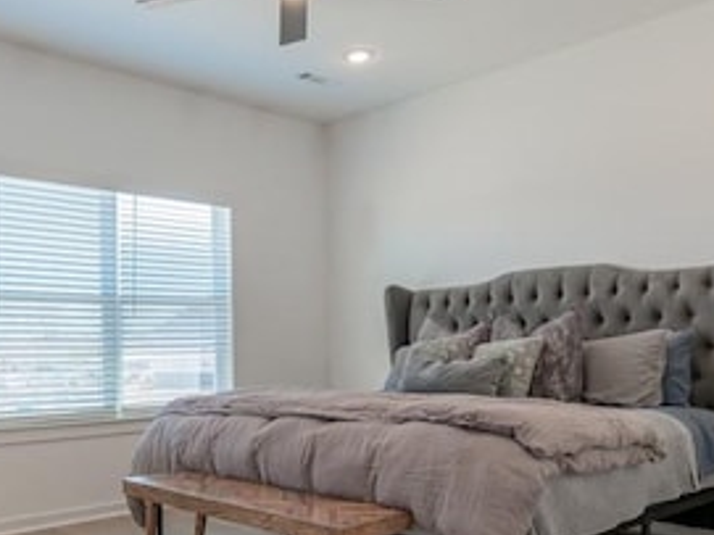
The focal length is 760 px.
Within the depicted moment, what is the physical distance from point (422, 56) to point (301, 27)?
1848mm

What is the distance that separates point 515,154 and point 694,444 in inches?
86.7

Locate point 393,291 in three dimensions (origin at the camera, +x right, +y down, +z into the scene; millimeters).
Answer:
(210, 179, 5306)

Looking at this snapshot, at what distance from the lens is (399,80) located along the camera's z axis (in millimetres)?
5265

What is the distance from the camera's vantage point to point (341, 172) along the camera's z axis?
6.04 meters

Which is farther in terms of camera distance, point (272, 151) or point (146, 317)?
point (272, 151)

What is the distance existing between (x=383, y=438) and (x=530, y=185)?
278 centimetres

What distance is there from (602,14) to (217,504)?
3.30 meters

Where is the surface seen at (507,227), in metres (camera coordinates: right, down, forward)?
(0.89, -0.22, 5.09)

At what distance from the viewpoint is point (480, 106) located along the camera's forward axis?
5270 mm

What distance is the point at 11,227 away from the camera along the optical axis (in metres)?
4.08

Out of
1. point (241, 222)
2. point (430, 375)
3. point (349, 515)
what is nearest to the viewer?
point (349, 515)

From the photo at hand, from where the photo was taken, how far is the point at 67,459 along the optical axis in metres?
4.14

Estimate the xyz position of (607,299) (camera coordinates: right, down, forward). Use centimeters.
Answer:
(131, 20, 450)

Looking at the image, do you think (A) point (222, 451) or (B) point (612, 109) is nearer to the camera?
(A) point (222, 451)

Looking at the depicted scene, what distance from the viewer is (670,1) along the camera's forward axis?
4.36 m

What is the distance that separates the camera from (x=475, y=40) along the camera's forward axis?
15.3ft

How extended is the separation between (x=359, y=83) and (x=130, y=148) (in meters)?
1.57

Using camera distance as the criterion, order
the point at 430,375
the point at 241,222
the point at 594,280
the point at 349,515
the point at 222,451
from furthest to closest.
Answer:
the point at 241,222, the point at 594,280, the point at 430,375, the point at 222,451, the point at 349,515

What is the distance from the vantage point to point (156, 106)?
493 cm

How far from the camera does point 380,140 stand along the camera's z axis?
19.1ft

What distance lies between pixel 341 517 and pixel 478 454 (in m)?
0.46
